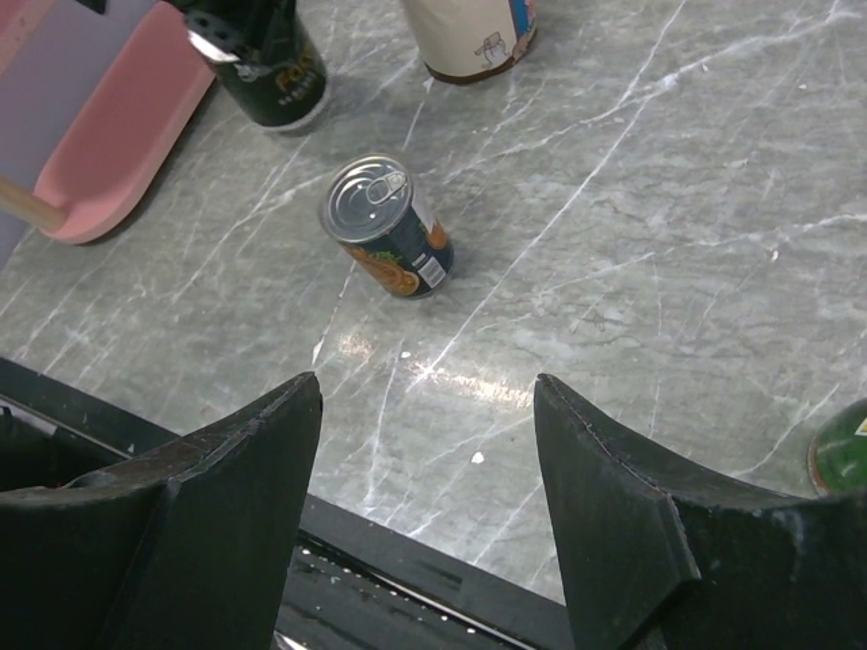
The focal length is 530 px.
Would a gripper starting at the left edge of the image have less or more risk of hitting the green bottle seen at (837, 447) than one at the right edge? Less.
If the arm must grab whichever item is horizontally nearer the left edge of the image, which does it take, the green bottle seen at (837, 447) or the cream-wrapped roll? The cream-wrapped roll.
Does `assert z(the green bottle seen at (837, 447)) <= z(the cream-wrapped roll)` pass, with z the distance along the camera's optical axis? Yes.
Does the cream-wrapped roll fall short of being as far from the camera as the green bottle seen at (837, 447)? No.
